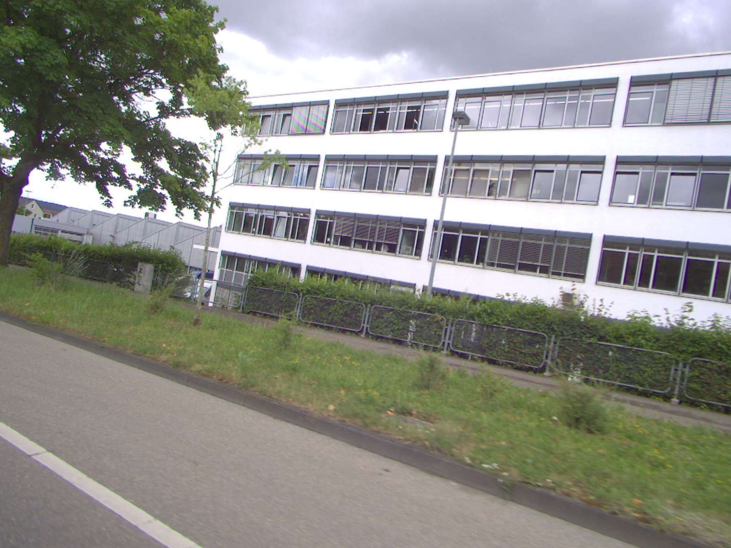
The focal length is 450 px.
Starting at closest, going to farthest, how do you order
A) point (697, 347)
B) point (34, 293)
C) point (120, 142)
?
1. point (697, 347)
2. point (34, 293)
3. point (120, 142)

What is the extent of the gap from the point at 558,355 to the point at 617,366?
1197mm

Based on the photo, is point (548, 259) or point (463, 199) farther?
point (548, 259)

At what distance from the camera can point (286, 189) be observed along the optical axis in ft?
108

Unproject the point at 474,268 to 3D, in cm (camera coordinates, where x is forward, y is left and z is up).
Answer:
(2444, -601, 31)

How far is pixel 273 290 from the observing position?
14.8 metres

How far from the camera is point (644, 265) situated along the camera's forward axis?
24.7 meters

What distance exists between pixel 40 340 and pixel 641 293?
21667 millimetres

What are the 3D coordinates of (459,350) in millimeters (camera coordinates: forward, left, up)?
(11222, -2381, -1843)

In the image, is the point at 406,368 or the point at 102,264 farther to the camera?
the point at 102,264

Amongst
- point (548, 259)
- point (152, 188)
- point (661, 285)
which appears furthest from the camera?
point (548, 259)

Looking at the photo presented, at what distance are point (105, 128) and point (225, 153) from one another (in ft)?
17.7

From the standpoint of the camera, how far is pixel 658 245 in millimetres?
19577

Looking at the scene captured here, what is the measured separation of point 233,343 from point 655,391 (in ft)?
27.1

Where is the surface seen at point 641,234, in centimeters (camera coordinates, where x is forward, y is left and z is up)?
(2015, -1267, 177)

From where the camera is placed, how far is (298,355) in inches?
283

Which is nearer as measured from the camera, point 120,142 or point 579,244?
point 120,142

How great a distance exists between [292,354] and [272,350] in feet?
1.12

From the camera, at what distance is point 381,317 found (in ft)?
41.5

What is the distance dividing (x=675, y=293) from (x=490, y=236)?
29.2ft

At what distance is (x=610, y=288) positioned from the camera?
2066cm

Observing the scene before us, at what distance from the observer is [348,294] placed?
522 inches

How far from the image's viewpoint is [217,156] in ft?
29.3
